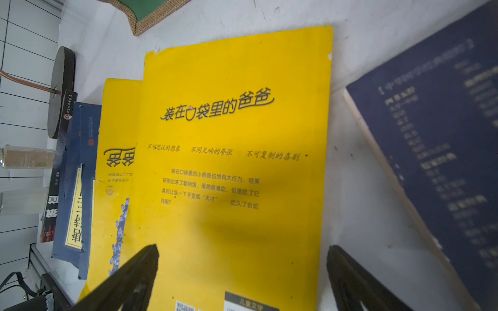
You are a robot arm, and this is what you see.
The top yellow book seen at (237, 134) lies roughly 0.06 m from the fingertips.
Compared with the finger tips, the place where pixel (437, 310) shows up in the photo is lower.
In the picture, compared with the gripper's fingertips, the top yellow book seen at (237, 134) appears higher.
